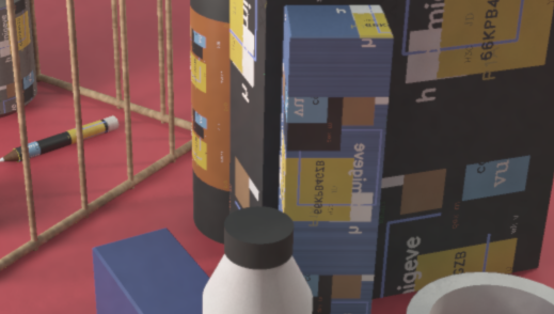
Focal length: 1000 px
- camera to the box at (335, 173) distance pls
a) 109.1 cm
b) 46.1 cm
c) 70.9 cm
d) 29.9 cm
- b
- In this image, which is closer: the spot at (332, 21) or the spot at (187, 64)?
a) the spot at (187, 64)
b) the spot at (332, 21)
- b
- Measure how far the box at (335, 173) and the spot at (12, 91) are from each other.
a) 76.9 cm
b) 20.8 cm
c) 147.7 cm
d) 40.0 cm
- d
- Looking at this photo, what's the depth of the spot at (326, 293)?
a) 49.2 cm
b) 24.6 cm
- a
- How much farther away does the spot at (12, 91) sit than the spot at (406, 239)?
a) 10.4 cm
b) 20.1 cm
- b
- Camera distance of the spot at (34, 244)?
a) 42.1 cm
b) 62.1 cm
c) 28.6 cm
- b
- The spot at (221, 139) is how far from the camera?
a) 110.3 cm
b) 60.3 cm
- b
